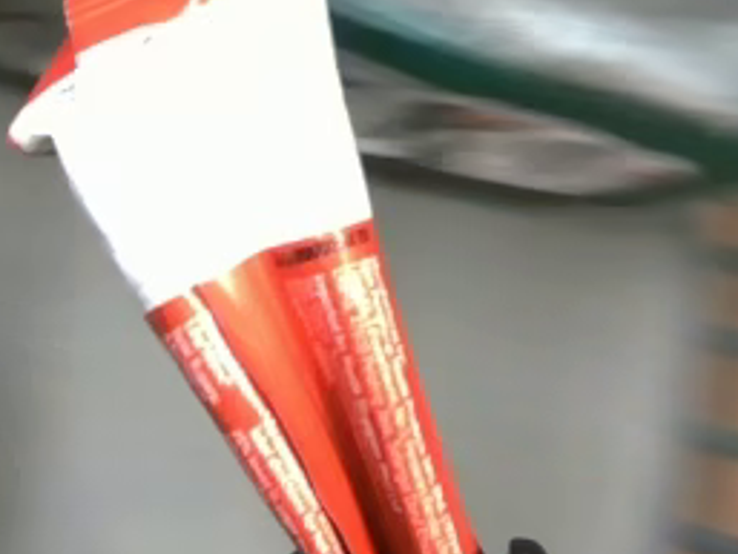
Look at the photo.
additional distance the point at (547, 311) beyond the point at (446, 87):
9.7 cm
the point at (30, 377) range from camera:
22.7 cm
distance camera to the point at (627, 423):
31.5 cm
